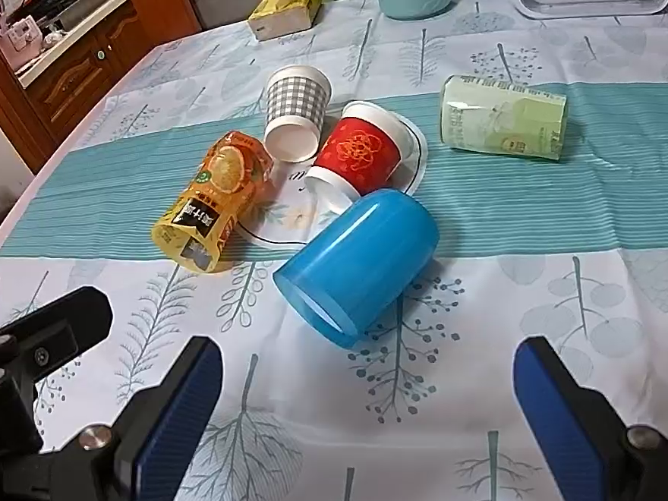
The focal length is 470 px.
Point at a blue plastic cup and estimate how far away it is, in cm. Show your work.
Location: (372, 251)
Edge pixels: (327, 227), (398, 297)
Size in the image = √((398 − 327)² + (297 − 227)²) = 100 px
Physical size ≈ 6.5 cm
Depth = focal length × physical size ÷ size in the image = 470 × 6.5 ÷ 100 = 30.6 cm
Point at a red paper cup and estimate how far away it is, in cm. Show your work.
Location: (367, 145)
Edge pixels: (329, 136), (387, 180)
Size in the image = √((387 − 329)² + (180 − 136)²) = 73 px
Physical size ≈ 5.9 cm
Depth = focal length × physical size ÷ size in the image = 470 × 5.9 ÷ 73 = 38.0 cm
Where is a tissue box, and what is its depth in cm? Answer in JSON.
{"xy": [288, 11], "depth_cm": 69.2}
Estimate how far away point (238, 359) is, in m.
0.31
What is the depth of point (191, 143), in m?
0.55
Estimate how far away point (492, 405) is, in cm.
25.2
